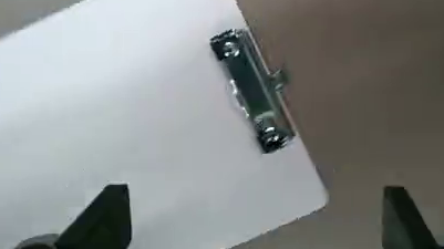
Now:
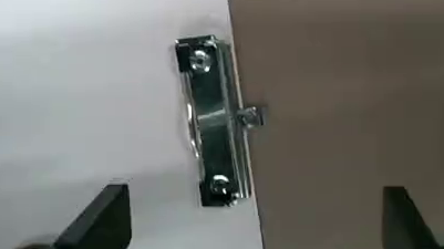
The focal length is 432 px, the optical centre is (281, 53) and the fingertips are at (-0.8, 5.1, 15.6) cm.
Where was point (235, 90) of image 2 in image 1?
[260, 62]
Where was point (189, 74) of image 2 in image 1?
[225, 61]
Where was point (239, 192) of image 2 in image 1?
[287, 136]
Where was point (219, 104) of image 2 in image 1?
[253, 76]
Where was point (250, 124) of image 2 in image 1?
[279, 84]
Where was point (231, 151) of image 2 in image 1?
[272, 107]
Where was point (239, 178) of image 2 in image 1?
[284, 126]
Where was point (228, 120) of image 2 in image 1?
[262, 85]
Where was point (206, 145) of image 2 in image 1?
[252, 108]
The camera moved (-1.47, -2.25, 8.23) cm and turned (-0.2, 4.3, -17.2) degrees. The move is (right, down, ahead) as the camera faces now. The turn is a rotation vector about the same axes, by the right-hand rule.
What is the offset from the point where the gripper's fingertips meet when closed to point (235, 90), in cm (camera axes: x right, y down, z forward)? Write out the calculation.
In image 1: (260, 62)
Lens distortion: small
With the camera's turn undone = (260, 62) rotated by (0.2, -4.3, 17.2) degrees = (226, 49)
Disparity in y = 49 − 90 = -41 px
Pixels from centre = 49 − 53 = -4 px
Depth = (focal length × move down − pixels from centre × move ahead) ÷ disparity = (432 × (-2.25) − (-4) × 8.23) ÷ (-41) = (-972 − (-32.92)) ÷ (-41) = -939.08 ÷ (-41) = 22.9 cm
Right of the camera = (x − centre x) × depth ÷ focal length = (235 − 281) × 22.9 ÷ 432 = -2.4 cm
Down from the camera = (y − centre y) × depth ÷ focal length = (90 − 53) × 22.9 ÷ 432 = 2.0 cm
Offset = (right, down, depth) − fingertips = (-2.4, 2.0, 22.9) − (-0.8, 5.1, 15.6) = (-1.6, -3.1, 7.3) cm
Between the fingers? no
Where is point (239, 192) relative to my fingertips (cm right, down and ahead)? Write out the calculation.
In image 1: (287, 136)
Lens distortion: small
With the camera's turn undone = (287, 136) rotated by (0.2, -4.3, 17.2) degrees = (230, 128)
Disparity in y = 128 − 192 = -64 px
Pixels from centre = 128 − 53 = 75 px
Depth = (focal length × move down − pixels from centre × move ahead) ÷ disparity = (432 × (-2.25) − 75 × 8.23) ÷ (-64) = (-972 − 617.25) ÷ (-64) = -1589.25 ÷ (-64) = 24.8 cm
Right of the camera = (x − centre x) × depth ÷ focal length = (239 − 281) × 24.8 ÷ 432 = -2.4 cm
Down from the camera = (y − centre y) × depth ÷ focal length = (192 − 53) × 24.8 ÷ 432 = 8.0 cm
Offset = (right, down, depth) − fingertips = (-2.4, 8.0, 24.8) − (-0.8, 5.1, 15.6) = (-1.6, 2.9, 9.2) cm
Between the fingers? no
